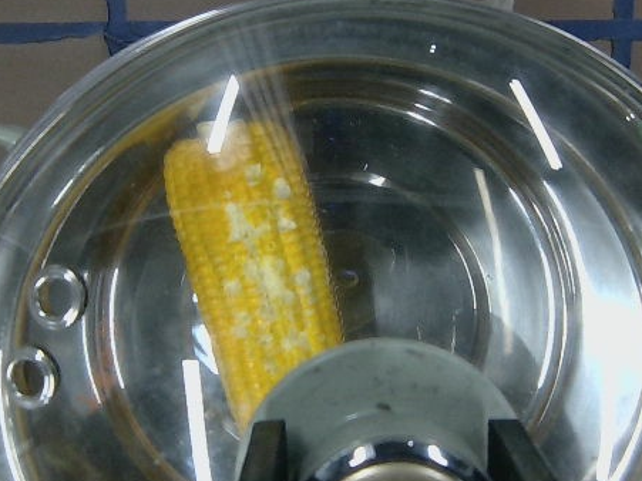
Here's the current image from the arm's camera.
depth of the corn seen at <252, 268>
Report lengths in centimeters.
23.5 cm
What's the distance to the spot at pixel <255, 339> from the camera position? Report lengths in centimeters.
24.1 cm
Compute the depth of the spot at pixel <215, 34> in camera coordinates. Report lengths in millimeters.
187 mm
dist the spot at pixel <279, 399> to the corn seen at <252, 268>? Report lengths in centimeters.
8.8 cm
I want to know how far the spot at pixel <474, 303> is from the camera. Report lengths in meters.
0.266 m
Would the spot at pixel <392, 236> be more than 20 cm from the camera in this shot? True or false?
true
